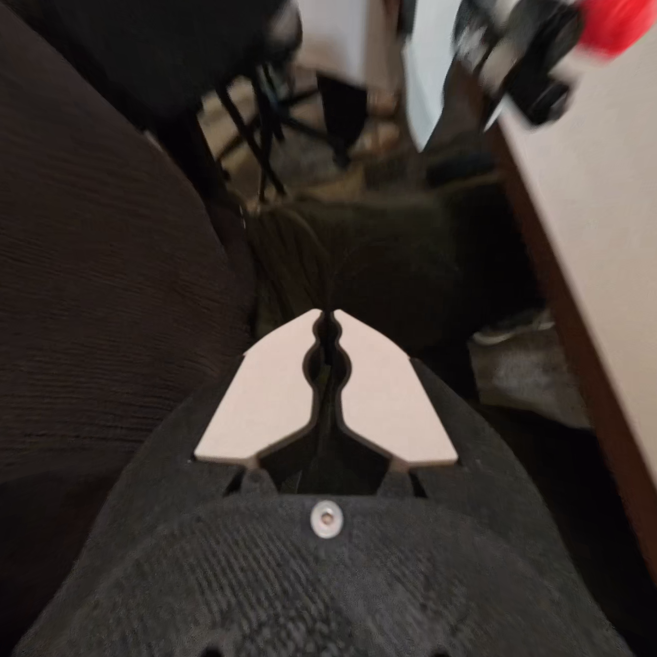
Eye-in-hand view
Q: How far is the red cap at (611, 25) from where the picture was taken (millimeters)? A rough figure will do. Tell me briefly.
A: Somewhere near 95 mm.
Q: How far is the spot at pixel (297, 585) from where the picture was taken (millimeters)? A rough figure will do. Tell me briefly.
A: Somewhere near 43 mm.
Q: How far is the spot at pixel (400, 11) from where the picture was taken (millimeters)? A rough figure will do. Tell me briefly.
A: Somewhere near 127 mm.
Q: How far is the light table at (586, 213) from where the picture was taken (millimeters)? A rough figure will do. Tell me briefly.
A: Somewhere near 156 mm.
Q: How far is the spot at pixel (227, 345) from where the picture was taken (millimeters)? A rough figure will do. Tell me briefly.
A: Somewhere near 198 mm.
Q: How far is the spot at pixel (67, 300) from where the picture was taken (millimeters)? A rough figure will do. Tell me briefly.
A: Somewhere near 137 mm.
